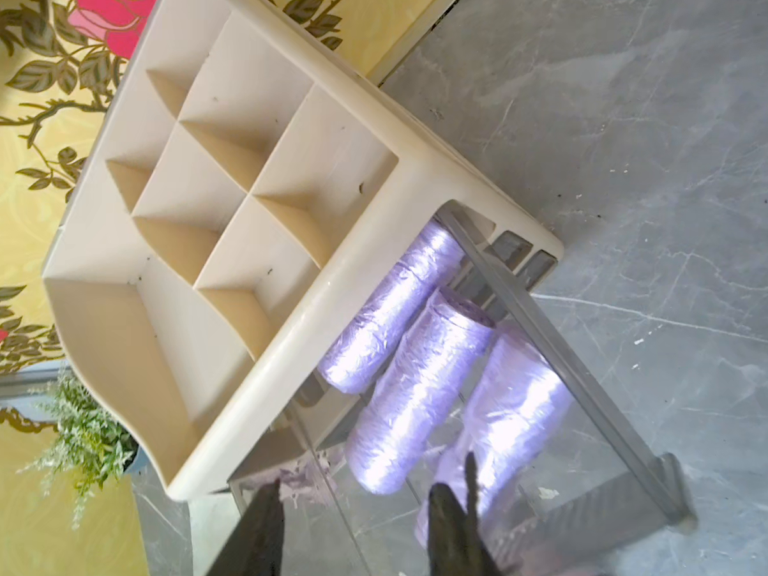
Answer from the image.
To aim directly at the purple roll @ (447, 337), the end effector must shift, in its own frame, down.
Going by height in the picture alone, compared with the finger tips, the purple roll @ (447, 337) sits higher.
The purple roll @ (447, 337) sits 117 millimetres from the gripper's fingertips.
